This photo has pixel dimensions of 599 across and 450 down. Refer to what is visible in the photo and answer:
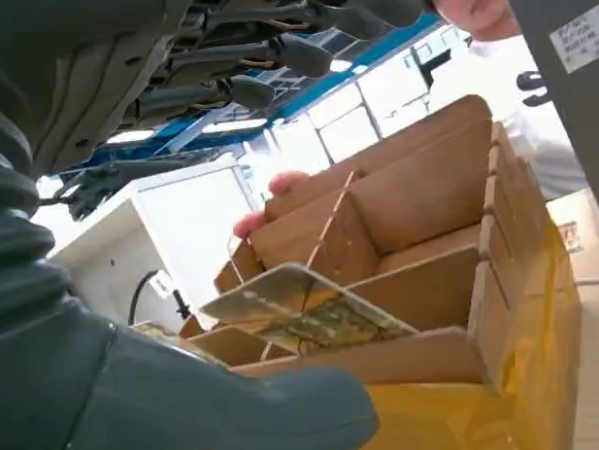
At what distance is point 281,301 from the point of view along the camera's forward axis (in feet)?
0.441

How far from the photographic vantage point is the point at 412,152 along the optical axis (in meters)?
0.260

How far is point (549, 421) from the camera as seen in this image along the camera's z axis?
137 mm

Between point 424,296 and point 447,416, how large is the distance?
2.01 inches

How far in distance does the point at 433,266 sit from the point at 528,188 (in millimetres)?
91

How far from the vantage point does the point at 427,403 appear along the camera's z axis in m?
0.137

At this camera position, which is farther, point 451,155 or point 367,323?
point 451,155

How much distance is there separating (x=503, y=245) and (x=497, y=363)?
50mm

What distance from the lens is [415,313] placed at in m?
0.177

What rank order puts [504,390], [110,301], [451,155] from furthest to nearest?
[110,301]
[451,155]
[504,390]

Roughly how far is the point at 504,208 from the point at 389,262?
0.358 feet

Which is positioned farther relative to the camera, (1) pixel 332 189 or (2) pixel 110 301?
(2) pixel 110 301

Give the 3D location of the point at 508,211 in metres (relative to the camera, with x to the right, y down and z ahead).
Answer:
(0.090, -0.006, 0.171)

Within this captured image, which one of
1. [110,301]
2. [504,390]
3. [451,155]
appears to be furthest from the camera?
[110,301]

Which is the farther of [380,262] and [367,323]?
[380,262]

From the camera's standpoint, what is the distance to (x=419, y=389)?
13.7 cm

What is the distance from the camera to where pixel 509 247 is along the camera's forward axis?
6.32 inches

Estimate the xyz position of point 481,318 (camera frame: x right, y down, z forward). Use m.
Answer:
(0.056, 0.029, 0.124)

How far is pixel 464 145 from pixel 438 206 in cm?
4.0

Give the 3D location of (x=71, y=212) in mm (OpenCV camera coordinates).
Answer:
(-352, -19, 686)

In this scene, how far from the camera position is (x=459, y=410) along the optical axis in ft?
0.428

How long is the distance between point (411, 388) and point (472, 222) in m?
0.133

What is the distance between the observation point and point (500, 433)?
12.5 centimetres
